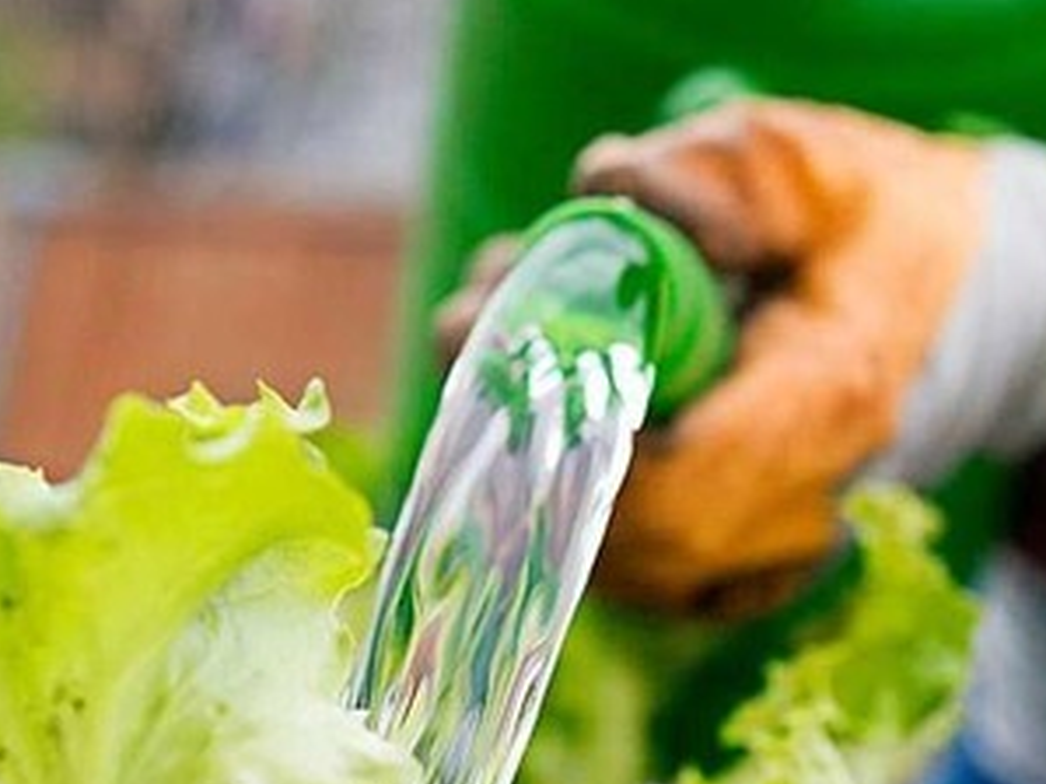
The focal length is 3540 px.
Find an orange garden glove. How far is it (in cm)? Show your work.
Location: (851, 327)
Edges: (599, 579), (1033, 145)
Size in pixels = √((1033 - 599)² + (579 - 145)²) = 614 px
Actual size ≈ 12.4 cm
Depth = focal length · actual size / size in pixels = 3540 · 12.4 / 614 = 71.5 cm
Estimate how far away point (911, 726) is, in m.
0.676
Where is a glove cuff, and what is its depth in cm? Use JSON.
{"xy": [1019, 316], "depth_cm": 73.8}
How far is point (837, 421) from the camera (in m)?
0.715
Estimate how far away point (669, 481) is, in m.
0.701
